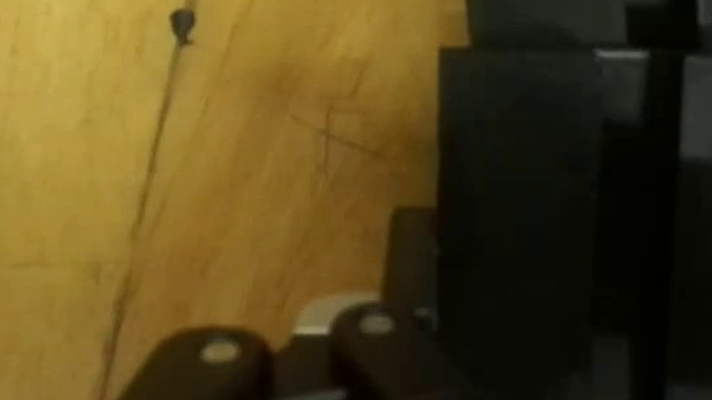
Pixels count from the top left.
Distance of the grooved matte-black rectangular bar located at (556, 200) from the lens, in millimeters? About 143 mm.
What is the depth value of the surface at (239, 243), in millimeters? About 182 mm.
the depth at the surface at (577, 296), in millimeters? About 146 mm.
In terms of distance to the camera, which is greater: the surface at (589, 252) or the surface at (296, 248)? The surface at (296, 248).
